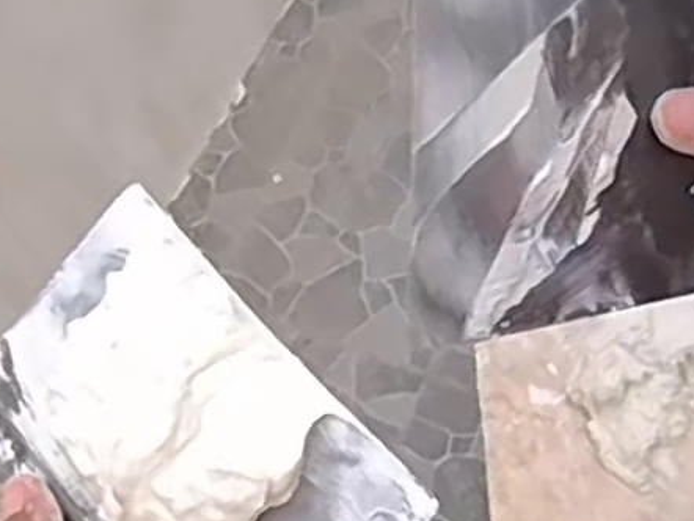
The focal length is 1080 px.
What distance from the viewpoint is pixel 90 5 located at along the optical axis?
5.334ft

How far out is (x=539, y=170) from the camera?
29.4 centimetres

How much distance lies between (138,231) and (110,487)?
8.3 cm

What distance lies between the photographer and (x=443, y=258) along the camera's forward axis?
29.4 centimetres

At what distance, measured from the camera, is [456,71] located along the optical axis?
0.927ft

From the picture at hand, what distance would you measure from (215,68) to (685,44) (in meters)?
1.551

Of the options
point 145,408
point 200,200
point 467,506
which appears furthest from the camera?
point 200,200

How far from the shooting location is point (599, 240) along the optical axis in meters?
0.304

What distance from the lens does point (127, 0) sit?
1682 mm

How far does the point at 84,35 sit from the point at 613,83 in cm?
141.7

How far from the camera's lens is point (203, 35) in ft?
5.833

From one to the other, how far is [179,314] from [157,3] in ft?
4.903

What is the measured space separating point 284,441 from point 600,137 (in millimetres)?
119

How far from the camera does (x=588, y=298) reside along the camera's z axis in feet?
1.005

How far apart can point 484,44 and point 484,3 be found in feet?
0.034

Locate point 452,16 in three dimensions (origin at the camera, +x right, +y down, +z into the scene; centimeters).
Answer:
(2.7, -6.2, 27.9)

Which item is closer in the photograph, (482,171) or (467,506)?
(482,171)

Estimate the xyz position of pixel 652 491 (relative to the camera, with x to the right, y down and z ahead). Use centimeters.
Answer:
(30.2, 22.9, 104.2)

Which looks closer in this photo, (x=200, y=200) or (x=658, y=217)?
(x=658, y=217)

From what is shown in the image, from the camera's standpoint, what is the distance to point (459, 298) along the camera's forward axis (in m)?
0.297

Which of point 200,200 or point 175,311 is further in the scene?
point 200,200

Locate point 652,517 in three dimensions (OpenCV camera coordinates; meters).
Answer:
(0.299, 0.251, 1.030)

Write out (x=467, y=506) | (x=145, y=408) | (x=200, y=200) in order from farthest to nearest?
1. (x=200, y=200)
2. (x=467, y=506)
3. (x=145, y=408)
